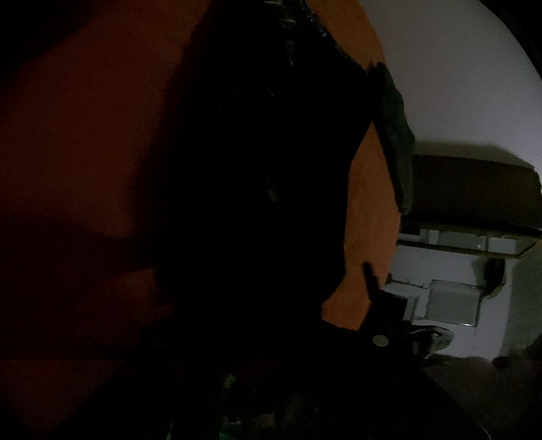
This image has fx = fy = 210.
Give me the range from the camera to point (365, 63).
466 mm
